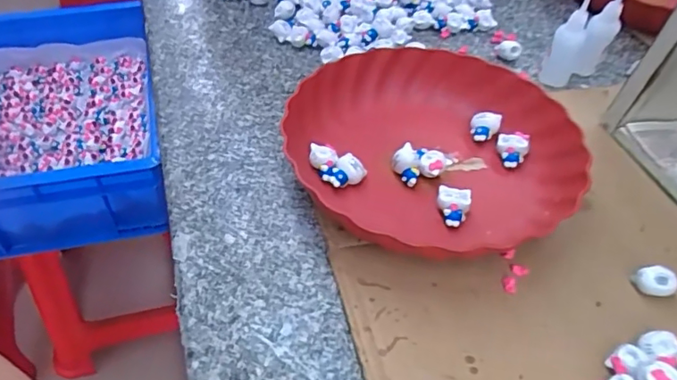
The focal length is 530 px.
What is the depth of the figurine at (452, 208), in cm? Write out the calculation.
Endpoints: (454, 187), (454, 228)
Physical span ≈ 3.3 cm
Span in the image = 228 − 187 = 41 px
Depth = focal length × physical span / span in the image = 530 × 3.3 / 41 = 42.7 cm
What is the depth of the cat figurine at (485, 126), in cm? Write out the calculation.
Endpoints: (469, 125), (500, 125)
Physical span ≈ 2.9 cm
Span in the image = 500 − 469 = 31 px
Depth = focal length × physical span / span in the image = 530 × 2.9 / 31 = 49.6 cm
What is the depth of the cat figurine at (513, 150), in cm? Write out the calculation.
Endpoints: (513, 132), (513, 169)
Physical span ≈ 3.3 cm
Span in the image = 169 − 132 = 37 px
Depth = focal length × physical span / span in the image = 530 × 3.3 / 37 = 47.3 cm
